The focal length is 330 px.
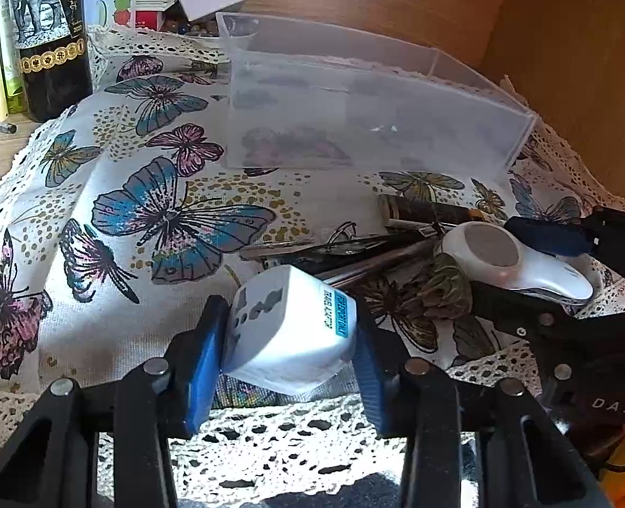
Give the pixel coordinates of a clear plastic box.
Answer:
(368, 112)

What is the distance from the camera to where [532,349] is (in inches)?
4.34

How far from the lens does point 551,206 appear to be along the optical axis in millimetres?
266

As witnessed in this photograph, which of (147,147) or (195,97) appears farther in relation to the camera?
(195,97)

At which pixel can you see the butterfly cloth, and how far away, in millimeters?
[127, 251], 134 millimeters

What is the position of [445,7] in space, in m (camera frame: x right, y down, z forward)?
(0.223, -0.379, 0.376)

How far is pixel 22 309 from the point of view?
0.095 meters

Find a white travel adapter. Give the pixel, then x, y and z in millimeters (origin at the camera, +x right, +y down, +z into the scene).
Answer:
(293, 336), at (-5, 22, 87)

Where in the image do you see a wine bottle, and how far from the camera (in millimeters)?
(47,0), 124 millimeters

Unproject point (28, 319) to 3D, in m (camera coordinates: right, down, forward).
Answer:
(-0.112, 0.030, 0.092)

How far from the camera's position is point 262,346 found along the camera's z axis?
8.8 centimetres

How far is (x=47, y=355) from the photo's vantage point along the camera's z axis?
0.085m

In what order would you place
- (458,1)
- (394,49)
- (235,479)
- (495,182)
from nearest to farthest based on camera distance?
1. (235,479)
2. (495,182)
3. (394,49)
4. (458,1)

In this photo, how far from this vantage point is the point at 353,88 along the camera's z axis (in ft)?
0.545

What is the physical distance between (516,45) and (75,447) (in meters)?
0.632

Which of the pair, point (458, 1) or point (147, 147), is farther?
point (458, 1)

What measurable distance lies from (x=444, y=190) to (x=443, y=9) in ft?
1.252

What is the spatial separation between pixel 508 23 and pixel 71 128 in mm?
625

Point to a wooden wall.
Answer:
(581, 10)

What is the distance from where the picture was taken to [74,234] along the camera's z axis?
12.1cm

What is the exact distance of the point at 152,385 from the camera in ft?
0.221

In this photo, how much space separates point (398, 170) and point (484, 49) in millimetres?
437
